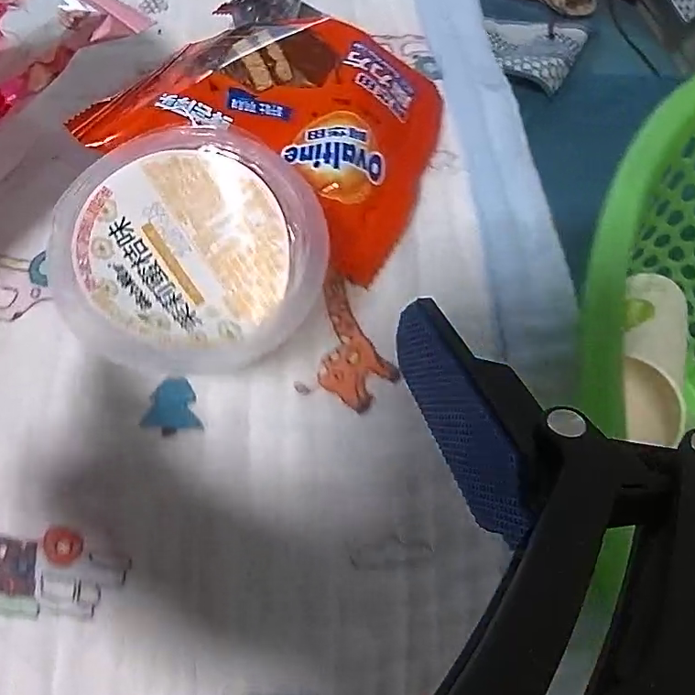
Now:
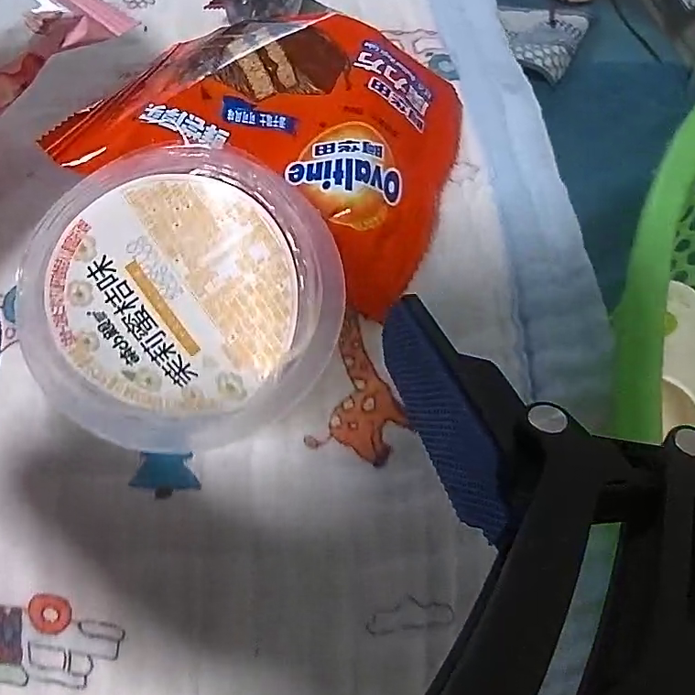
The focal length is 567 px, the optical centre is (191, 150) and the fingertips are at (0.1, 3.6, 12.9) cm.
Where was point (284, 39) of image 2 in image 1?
[282, 40]
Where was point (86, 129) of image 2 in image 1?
[107, 115]
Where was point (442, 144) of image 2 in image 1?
[423, 133]
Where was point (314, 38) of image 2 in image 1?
[309, 40]
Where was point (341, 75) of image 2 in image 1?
[332, 71]
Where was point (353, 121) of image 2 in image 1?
[342, 110]
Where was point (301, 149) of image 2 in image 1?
[296, 134]
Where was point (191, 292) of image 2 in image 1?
[197, 251]
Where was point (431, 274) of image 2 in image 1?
[410, 245]
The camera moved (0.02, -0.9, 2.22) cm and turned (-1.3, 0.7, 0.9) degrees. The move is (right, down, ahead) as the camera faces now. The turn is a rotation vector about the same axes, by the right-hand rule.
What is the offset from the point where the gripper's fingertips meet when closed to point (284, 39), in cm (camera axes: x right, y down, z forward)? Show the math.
Match in image 1: (282, 40)
Lens distortion: small
With the camera's turn undone = (282, 40) rotated by (1.3, -0.7, -0.9) degrees = (273, 25)
Parallax in y = 25 - 39 = -14 px
Pixels from centre = 25 - 150 = -125 px
Depth = (focal length · move down - pixels from centre · move ahead) / parallax = (567 · (-0.9) - (-125) · 2.22) / (-14) = (-510.3 - (-277.5)) / (-14) = -232.8 / (-14) = 16.6 cm
Right of the camera = (x - centre x) · depth / focal length = (284 - 191) · 16.6 / 567 = 2.7 cm
Down from the camera = (y - centre y) · depth / focal length = (39 - 150) · 16.6 / 567 = -3.2 cm
Offset = (right, down, depth) - fingertips = (2.7, -3.2, 16.6) - (0.1, 3.6, 12.9) = (2.6, -6.8, 3.7) cm
Would the fingertips close on that exact spot? no
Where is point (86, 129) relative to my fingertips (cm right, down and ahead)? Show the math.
Match in image 1: (107, 115)
Lens distortion: small
With the camera's turn undone = (107, 115) rotated by (1.3, -0.7, -0.9) degrees = (99, 103)
Parallax in y = 103 - 129 = -26 px
Pixels from centre = 103 - 150 = -47 px
Depth = (focal length · move down - pixels from centre · move ahead) / parallax = (567 · (-0.9) - (-47) · 2.22) / (-26) = (-510.3 - (-104.34)) / (-26) = -405.96 / (-26) = 15.6 cm
Right of the camera = (x - centre x) · depth / focal length = (86 - 191) · 15.6 / 567 = -2.9 cm
Down from the camera = (y - centre y) · depth / focal length = (129 - 150) · 15.6 / 567 = -0.6 cm
Offset = (right, down, depth) - fingertips = (-2.9, -0.6, 15.6) - (0.1, 3.6, 12.9) = (-3.0, -4.2, 2.7) cm
Would the fingertips close on that exact spot? no
